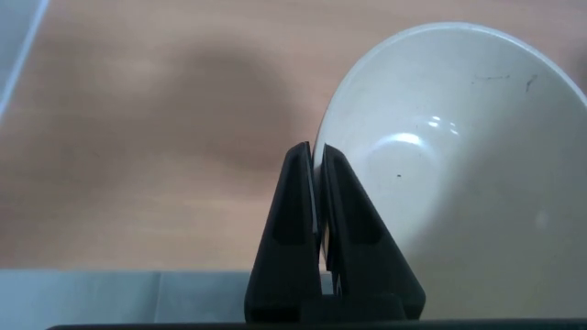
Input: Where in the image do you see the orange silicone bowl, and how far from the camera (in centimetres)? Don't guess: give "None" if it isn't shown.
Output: None
Input: What is the distance between the camera and the deep cream bowl at (440, 137)? Don't guess: give "None" if it isn't shown.
Output: 17.9 centimeters
